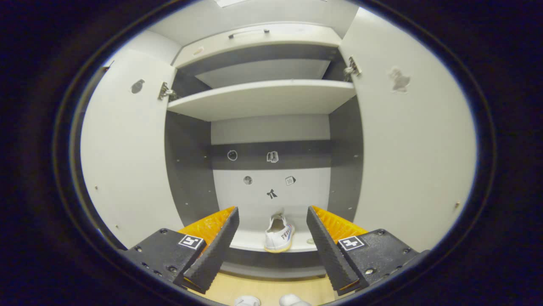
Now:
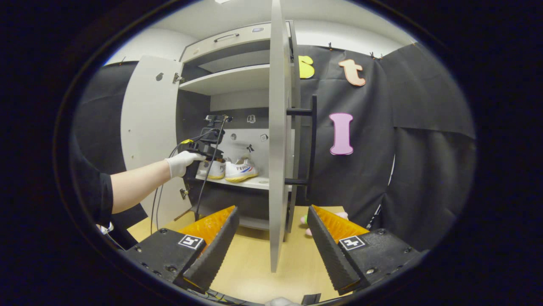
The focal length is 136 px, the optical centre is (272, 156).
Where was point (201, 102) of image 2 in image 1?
[198, 131]
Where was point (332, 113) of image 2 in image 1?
hidden
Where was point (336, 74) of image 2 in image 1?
hidden
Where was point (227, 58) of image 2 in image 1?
[240, 68]
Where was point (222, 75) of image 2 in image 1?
[246, 89]
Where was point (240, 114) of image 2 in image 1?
[256, 149]
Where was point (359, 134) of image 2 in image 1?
hidden
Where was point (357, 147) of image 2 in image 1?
hidden
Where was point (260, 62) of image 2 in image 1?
[279, 78]
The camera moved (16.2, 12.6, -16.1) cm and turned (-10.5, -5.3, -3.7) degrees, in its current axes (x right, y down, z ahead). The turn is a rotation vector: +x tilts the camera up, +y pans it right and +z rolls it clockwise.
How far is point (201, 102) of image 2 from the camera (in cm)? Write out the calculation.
Match in image 1: (198, 131)
Lens distortion: too large to triangulate
Estimated depth: about 61.6 cm
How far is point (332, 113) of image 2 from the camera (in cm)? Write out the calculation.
Match in image 1: hidden, so can't triangulate
Estimated depth: about 80.5 cm
